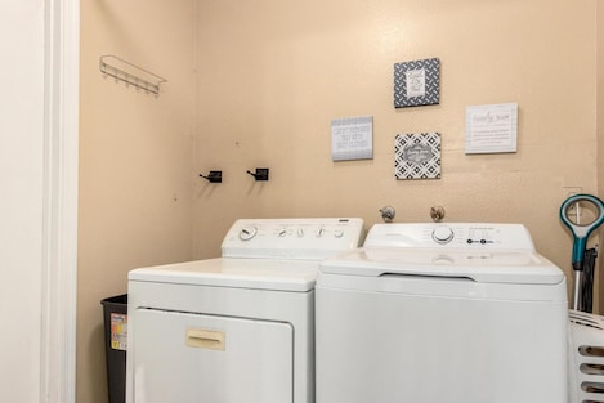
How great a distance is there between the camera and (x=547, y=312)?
785 millimetres

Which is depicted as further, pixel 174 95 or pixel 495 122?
pixel 174 95

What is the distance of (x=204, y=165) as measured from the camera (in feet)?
7.69

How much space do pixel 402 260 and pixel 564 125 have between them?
1.16 metres

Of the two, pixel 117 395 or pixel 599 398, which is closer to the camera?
pixel 599 398

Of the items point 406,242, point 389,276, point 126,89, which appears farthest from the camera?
point 126,89

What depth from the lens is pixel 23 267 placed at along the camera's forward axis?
1534 millimetres

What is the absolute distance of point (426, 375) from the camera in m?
0.88

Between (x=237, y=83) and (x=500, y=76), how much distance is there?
1.47 meters

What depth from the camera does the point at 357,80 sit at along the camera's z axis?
194cm

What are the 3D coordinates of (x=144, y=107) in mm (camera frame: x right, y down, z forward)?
(-814, -492, 2012)

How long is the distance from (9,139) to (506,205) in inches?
82.2

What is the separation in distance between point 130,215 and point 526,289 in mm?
1766

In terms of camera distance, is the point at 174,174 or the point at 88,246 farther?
the point at 174,174

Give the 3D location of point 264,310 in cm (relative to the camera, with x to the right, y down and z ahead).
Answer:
(-11, 33, 110)

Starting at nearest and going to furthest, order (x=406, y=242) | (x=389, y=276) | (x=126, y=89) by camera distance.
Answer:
1. (x=389, y=276)
2. (x=406, y=242)
3. (x=126, y=89)

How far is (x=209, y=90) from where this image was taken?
7.73ft

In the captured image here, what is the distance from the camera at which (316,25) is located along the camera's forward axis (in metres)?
2.06

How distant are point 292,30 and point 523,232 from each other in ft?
5.35

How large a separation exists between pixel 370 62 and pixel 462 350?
5.04 ft

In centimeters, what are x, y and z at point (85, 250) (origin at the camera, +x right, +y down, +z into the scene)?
(-93, 22, 167)

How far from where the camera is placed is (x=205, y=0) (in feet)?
7.89

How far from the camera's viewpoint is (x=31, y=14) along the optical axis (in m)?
1.59
